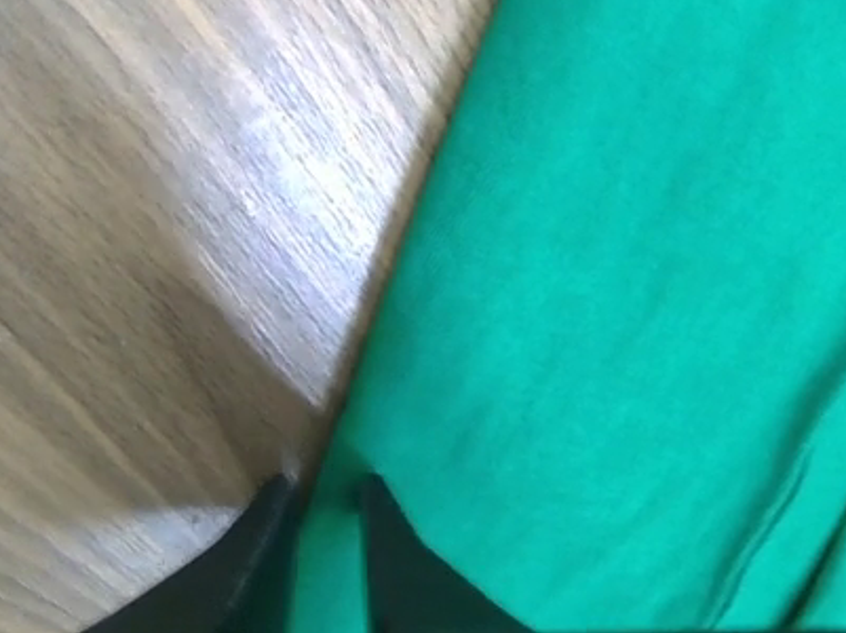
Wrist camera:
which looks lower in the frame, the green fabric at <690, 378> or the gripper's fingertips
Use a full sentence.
In the frame, the gripper's fingertips appear lower than the green fabric at <690, 378>.
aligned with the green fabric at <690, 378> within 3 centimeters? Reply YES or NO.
NO
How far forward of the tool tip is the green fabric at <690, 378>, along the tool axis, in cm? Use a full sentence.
The approach-axis offset between the TCP and the green fabric at <690, 378> is 2.4 centimeters.
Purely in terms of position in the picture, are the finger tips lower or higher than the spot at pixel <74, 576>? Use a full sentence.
The finger tips are higher in the picture.
